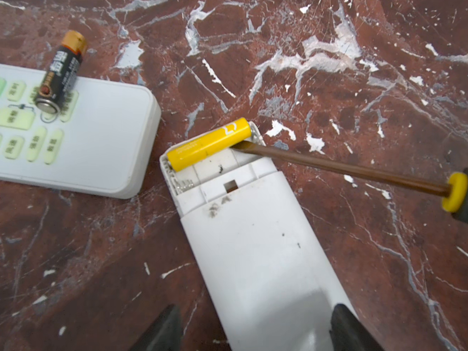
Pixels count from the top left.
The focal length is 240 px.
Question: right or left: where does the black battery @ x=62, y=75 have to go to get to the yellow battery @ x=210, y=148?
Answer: Right

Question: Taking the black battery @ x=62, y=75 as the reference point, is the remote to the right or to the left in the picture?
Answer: Right

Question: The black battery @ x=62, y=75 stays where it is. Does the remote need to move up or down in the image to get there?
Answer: Up

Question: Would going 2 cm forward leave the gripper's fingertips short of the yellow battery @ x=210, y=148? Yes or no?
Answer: Yes

